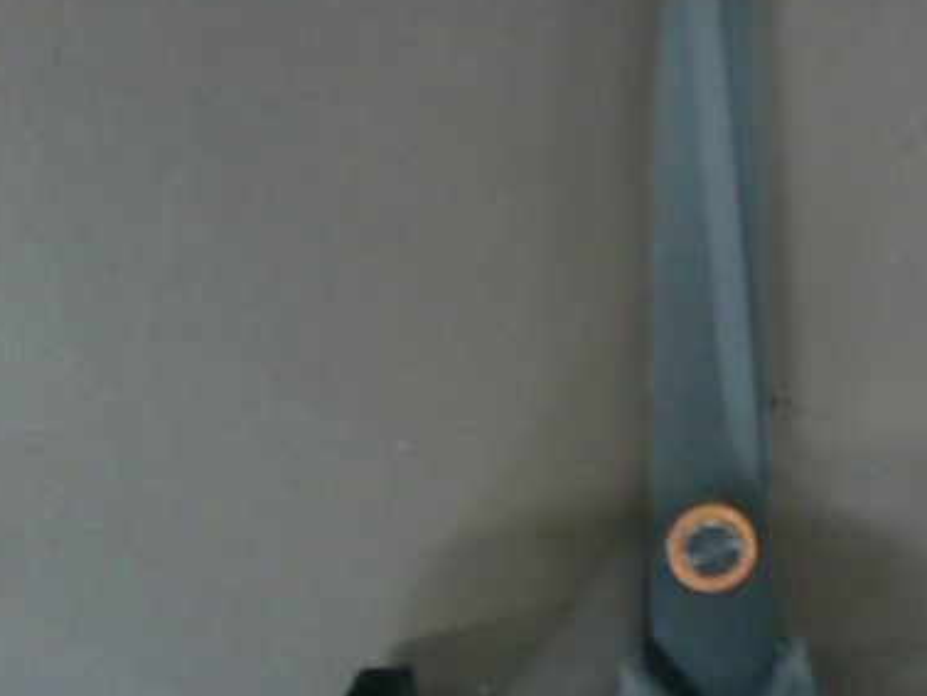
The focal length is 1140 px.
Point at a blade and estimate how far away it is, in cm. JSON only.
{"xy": [704, 375], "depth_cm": 13.9}
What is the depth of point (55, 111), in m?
0.133
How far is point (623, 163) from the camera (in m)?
0.136
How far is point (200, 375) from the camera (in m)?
0.139
